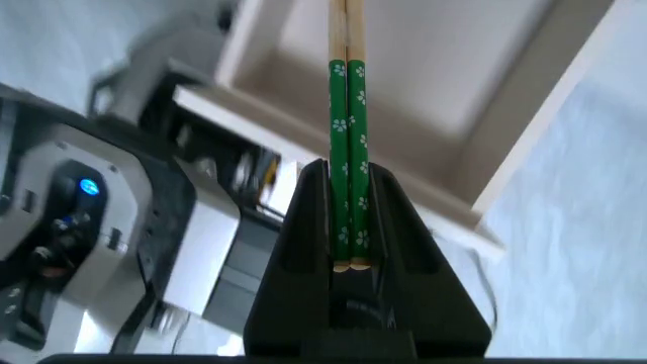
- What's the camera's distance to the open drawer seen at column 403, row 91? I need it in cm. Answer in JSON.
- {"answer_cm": 49.0}
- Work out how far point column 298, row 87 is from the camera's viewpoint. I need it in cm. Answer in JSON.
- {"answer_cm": 49.5}
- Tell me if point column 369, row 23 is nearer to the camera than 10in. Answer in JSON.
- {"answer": false}
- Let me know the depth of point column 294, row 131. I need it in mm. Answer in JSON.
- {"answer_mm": 375}
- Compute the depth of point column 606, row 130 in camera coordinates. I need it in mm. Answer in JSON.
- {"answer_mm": 786}
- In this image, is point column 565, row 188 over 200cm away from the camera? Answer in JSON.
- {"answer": false}
